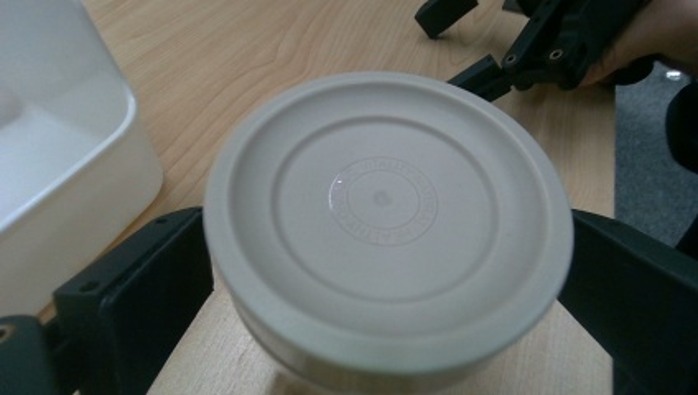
Q: Give your best guess for how wide the lid at pixel (389, 218) is. A rough figure will do.
A: Looks like 7 centimetres.
